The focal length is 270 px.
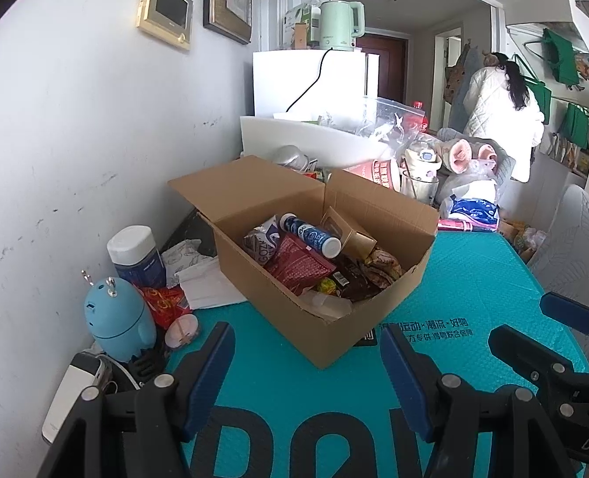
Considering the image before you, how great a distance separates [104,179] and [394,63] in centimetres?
409.7

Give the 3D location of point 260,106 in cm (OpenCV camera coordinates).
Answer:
(-14.5, -55.6, 102.6)

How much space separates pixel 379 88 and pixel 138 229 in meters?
4.016

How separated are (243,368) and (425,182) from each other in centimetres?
57.6

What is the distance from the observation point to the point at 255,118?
543mm

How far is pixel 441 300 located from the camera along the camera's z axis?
0.361 metres

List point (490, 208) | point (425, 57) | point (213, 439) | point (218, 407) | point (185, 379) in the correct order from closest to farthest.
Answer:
point (185, 379), point (213, 439), point (218, 407), point (490, 208), point (425, 57)

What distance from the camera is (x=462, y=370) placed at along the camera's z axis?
0.254 m

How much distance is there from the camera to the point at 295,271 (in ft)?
1.132

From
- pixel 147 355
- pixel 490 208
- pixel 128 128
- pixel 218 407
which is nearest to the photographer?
pixel 218 407

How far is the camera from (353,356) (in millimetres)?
292

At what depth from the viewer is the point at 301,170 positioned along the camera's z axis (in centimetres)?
65.6

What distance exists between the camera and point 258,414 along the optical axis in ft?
0.760

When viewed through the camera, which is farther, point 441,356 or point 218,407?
point 441,356

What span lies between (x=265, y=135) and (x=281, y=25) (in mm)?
1158

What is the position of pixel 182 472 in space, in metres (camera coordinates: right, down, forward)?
(-0.026, 0.051, 0.039)

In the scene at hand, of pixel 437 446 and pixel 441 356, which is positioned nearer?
pixel 437 446

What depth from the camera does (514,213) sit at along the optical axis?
1.737 metres

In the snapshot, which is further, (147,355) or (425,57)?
(425,57)

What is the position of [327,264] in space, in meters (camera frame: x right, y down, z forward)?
(0.043, 0.034, 0.347)

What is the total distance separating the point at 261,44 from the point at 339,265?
1590 mm

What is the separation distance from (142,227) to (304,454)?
1.238ft

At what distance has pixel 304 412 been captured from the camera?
0.765ft
